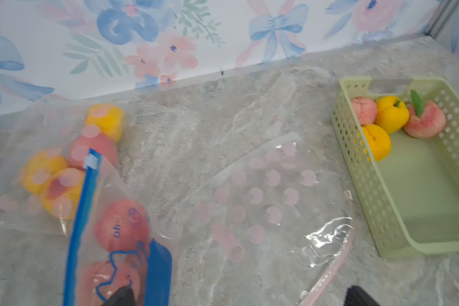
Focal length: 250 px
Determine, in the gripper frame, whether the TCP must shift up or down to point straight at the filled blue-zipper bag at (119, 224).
Go down.
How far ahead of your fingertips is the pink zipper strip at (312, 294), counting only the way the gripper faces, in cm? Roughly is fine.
That'd be 16 centimeters.
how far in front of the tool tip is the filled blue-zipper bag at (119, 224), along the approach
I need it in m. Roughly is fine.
It's 0.14 meters.
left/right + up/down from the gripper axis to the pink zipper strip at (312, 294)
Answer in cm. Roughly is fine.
It's 9 centimeters to the right and 22 centimeters down in the gripper's frame.
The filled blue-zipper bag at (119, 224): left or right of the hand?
Left, I think.
